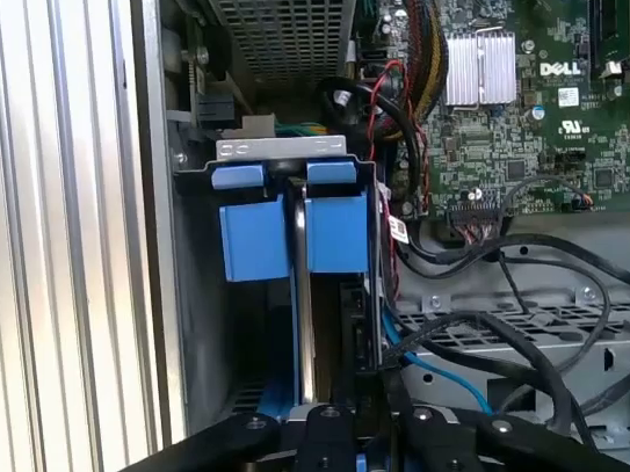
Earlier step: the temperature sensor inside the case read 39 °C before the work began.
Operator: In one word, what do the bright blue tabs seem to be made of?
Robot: Plastic
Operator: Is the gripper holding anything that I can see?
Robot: Nothing visible in its grip
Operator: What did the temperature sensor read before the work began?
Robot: 39 °C
Operator: From where the camera stands, is the spot at (603, 237) or the spot near (337, 231) closer? Use a full sentence.
Robot: Of the spot at (603, 237) and the spot near (337, 231), the lower depth value goes to the spot near (337, 231).
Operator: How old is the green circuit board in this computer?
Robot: Can't tell from the photo
